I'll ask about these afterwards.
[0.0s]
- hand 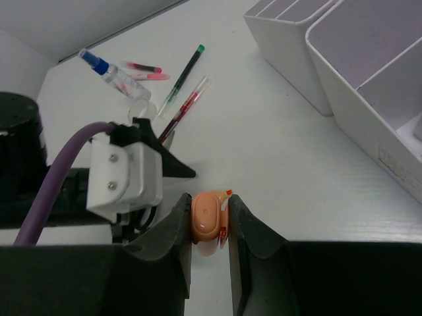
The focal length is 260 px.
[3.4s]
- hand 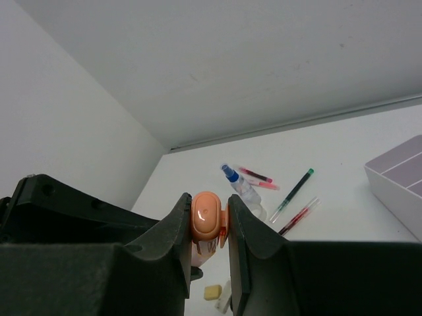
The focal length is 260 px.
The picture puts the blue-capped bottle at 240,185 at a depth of 52.7 centimeters.
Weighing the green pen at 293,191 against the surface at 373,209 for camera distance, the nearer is the surface at 373,209.
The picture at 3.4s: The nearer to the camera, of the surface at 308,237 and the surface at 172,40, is the surface at 308,237.
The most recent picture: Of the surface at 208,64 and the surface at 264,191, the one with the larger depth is the surface at 208,64.
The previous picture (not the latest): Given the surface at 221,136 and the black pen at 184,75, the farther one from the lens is the black pen at 184,75.
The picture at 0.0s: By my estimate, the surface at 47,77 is 77.4 centimeters from the camera.
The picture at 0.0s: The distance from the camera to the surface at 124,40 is 60.0 centimeters.
